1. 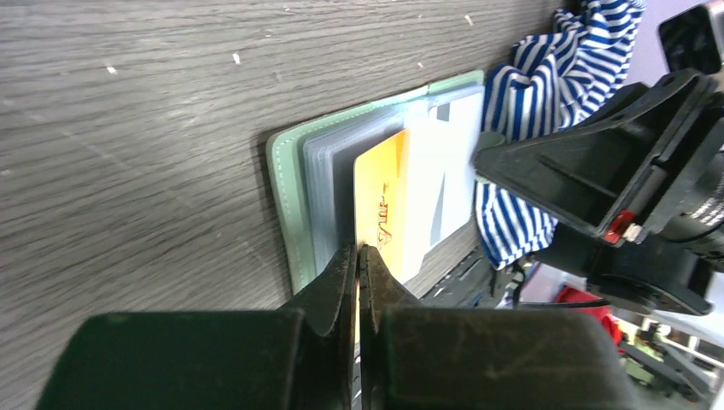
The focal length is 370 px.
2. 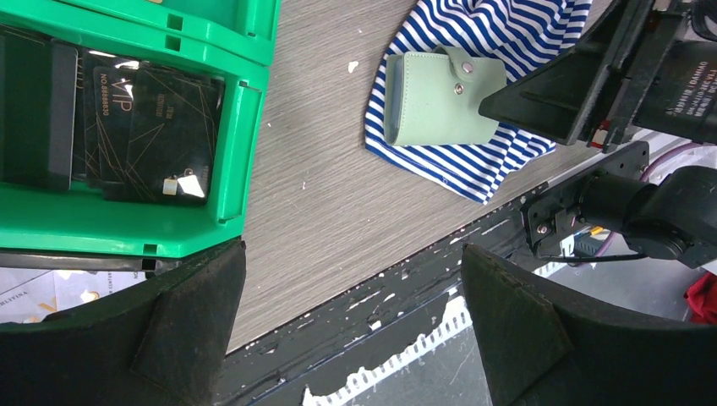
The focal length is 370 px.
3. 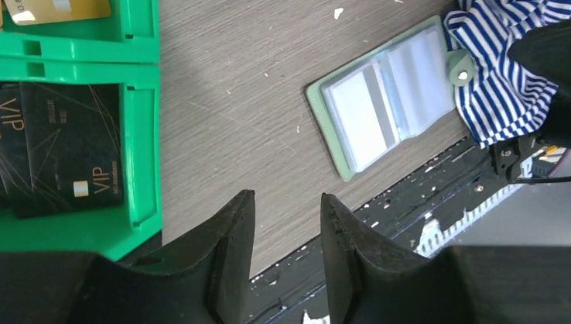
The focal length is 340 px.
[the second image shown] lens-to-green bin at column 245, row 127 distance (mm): 243
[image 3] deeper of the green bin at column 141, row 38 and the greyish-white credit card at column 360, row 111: greyish-white credit card
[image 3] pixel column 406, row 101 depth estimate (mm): 322
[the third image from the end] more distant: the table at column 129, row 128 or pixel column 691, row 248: pixel column 691, row 248
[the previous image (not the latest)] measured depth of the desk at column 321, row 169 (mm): 312
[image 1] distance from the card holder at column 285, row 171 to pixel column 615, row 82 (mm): 330
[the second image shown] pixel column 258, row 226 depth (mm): 305
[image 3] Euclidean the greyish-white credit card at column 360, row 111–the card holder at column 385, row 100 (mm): 29
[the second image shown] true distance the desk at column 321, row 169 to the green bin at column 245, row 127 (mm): 85
